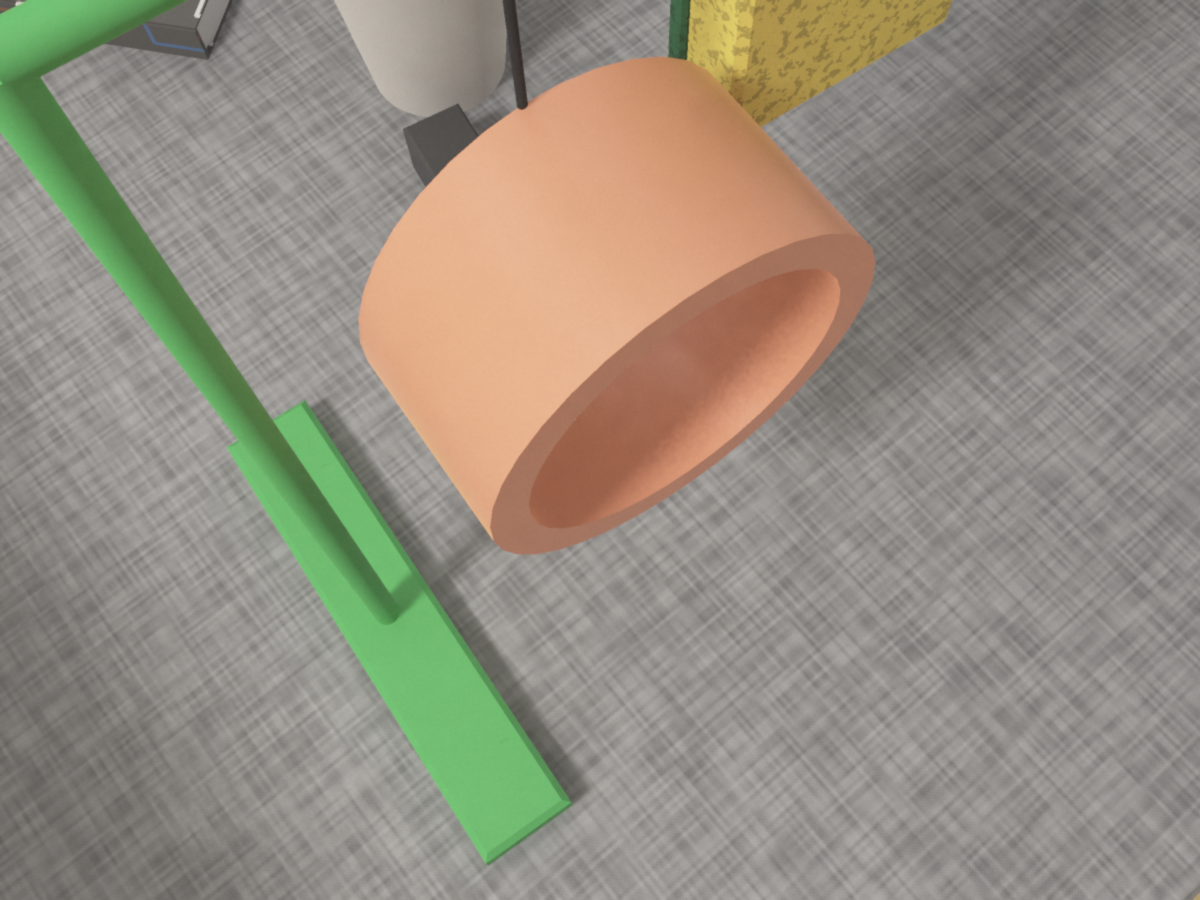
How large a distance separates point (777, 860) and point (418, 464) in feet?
0.56

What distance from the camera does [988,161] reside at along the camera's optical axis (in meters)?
0.45

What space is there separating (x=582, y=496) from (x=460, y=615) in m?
0.14

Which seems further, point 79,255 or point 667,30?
point 667,30

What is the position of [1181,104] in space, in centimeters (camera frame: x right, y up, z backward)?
(22.0, 13.1, -46.0)

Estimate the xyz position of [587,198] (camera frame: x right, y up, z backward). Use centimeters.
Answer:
(-0.2, 4.3, -20.6)

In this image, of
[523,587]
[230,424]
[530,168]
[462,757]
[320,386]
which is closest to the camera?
[530,168]

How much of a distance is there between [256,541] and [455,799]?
0.364ft

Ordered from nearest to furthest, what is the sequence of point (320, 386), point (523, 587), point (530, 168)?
point (530, 168)
point (523, 587)
point (320, 386)

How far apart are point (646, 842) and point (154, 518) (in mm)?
193

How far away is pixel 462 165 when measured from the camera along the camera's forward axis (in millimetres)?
213

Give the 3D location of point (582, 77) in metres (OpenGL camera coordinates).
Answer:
(-0.003, 0.066, -0.217)

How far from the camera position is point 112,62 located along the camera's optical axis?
48.0cm

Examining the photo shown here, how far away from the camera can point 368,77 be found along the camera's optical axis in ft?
1.55

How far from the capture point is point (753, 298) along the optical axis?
27.2 centimetres

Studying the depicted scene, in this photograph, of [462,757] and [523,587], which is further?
[523,587]

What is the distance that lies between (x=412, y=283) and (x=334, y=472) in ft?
0.62

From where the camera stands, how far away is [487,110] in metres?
0.47

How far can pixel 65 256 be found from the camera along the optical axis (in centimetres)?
44.6

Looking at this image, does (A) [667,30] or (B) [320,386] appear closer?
(B) [320,386]

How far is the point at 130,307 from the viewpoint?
0.44 meters

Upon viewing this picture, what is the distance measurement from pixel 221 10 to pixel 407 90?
3.86 inches

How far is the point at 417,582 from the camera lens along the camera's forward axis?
1.256 feet
